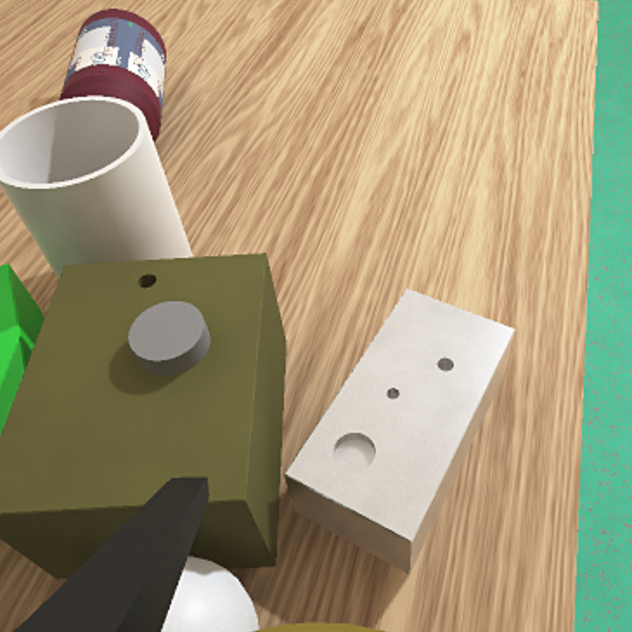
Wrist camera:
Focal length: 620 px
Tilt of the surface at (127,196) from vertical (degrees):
0
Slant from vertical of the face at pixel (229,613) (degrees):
37
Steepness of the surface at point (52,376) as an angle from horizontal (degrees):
0
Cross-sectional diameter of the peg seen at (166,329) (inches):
1
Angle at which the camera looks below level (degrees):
51
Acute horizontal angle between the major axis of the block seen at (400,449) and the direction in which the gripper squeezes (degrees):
61
